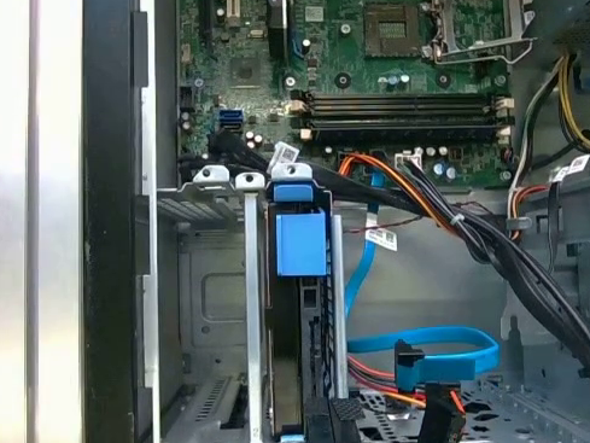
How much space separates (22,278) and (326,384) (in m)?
0.263

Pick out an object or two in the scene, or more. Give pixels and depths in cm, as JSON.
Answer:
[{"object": "metal drive cage", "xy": [206, 304], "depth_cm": 35.2}]

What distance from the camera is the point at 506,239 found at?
28.3 centimetres

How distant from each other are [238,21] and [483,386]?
0.317 metres

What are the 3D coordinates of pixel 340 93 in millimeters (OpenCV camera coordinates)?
(34, -93, 353)

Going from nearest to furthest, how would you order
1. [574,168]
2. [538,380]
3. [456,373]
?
[456,373] < [574,168] < [538,380]

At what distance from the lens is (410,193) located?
295 millimetres

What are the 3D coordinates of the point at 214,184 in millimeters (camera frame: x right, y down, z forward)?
(-35, -16, 207)

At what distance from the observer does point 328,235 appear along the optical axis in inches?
8.39

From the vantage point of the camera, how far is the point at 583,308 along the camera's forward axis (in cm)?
34.7

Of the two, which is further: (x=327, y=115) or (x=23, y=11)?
(x=23, y=11)

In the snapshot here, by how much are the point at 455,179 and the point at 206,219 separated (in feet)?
0.597

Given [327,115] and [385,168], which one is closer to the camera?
[385,168]

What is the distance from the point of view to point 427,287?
363mm

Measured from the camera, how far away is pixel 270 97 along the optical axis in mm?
351

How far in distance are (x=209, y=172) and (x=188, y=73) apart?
0.572ft

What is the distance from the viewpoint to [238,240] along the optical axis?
0.355 metres

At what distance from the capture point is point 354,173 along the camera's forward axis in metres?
0.324
